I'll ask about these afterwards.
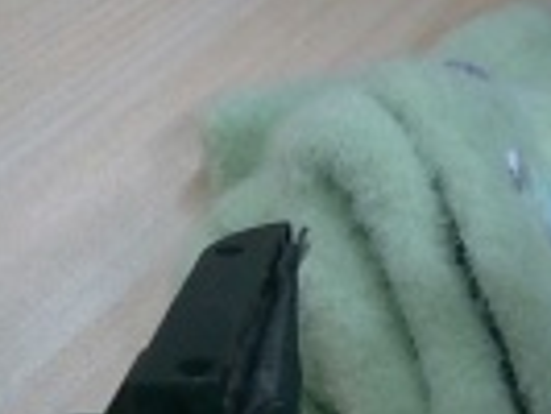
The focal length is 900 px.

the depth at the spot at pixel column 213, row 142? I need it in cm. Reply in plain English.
The depth is 17.3 centimeters.

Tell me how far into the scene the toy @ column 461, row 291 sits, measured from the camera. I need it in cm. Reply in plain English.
Its depth is about 13.8 centimeters.

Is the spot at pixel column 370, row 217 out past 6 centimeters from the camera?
Yep.

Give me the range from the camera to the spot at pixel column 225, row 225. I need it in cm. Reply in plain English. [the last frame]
The depth is 15.9 centimeters.

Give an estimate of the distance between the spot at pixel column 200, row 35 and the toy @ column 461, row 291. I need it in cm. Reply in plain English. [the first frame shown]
~8.4 centimeters

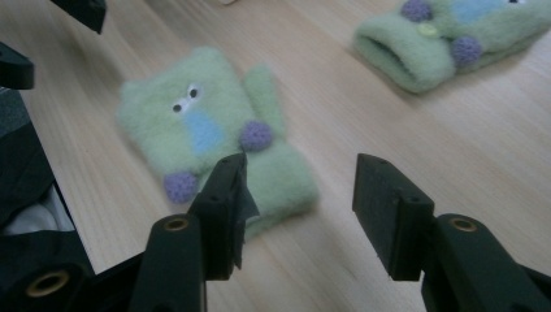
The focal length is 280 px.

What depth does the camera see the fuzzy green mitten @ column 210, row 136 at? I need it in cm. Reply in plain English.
13.5 centimeters, roughly.

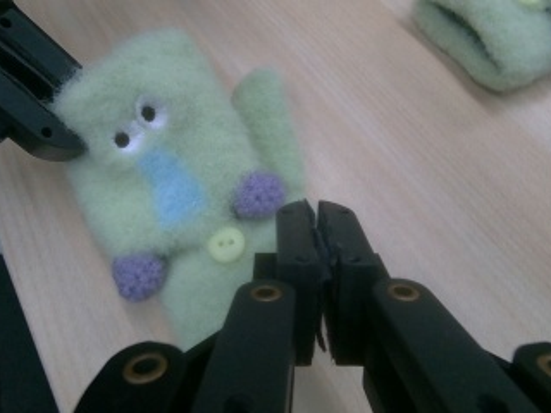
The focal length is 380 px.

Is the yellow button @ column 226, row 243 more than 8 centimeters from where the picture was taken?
Yep.

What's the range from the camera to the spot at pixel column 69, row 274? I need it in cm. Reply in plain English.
13.1 centimeters.

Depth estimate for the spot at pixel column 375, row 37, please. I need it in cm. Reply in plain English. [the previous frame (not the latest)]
That's 16.9 centimeters.

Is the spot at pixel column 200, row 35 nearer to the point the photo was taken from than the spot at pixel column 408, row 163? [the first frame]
Nope.

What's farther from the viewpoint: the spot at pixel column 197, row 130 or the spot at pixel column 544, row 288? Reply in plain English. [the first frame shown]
The spot at pixel column 197, row 130 is the farther one.

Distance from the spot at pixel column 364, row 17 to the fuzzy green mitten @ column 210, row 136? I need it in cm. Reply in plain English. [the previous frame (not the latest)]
About 14.6 centimeters, straight-line.

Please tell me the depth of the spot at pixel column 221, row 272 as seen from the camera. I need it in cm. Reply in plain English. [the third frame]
It's about 10.5 centimeters away.

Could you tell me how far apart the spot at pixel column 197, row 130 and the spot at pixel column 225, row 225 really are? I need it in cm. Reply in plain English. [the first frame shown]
~2.7 centimeters

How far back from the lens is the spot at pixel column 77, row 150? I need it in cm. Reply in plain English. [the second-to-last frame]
Maybe 16.5 centimeters.

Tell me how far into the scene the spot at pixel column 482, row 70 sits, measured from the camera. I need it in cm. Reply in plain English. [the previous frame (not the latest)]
That's 17.3 centimeters.

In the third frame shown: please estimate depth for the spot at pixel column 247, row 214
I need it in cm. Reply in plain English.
Maybe 11.3 centimeters.

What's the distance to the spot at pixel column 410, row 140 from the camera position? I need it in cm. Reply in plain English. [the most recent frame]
That's 14.5 centimeters.

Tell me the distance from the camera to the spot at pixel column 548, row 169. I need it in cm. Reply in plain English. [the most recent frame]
Looks like 13.8 centimeters.

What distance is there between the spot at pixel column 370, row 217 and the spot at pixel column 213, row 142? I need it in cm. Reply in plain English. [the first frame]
4.3 centimeters or so.

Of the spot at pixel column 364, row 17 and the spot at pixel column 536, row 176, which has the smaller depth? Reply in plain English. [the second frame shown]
It looks like the spot at pixel column 536, row 176 is nearer.

